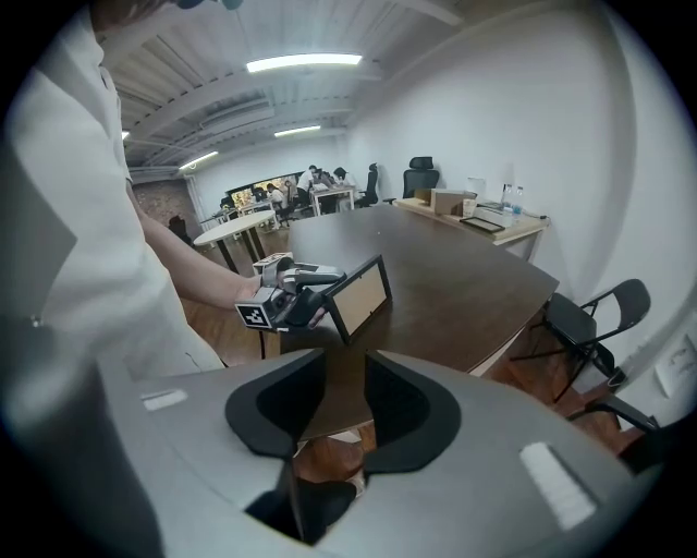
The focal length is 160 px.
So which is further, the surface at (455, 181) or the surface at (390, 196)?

The surface at (390, 196)

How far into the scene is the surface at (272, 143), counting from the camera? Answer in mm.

3256 millimeters

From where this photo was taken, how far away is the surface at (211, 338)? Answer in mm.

1042 millimeters

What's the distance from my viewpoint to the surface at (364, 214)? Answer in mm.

946 millimeters

